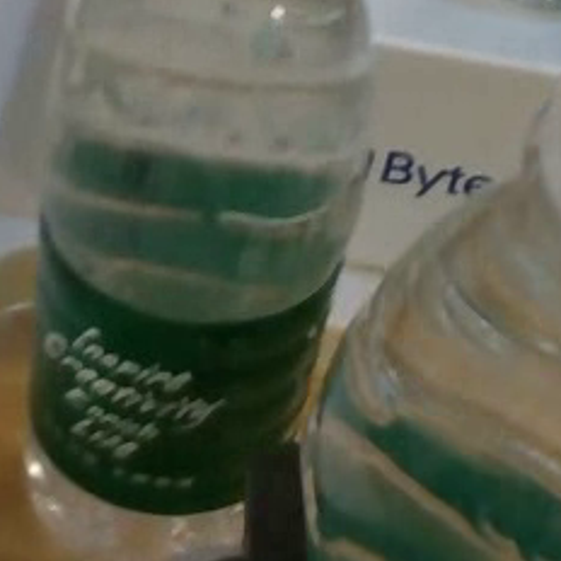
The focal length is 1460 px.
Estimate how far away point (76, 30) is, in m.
0.245
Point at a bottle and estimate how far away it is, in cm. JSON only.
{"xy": [211, 117], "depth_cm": 23.5}
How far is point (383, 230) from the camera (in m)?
0.402
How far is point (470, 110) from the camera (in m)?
0.365
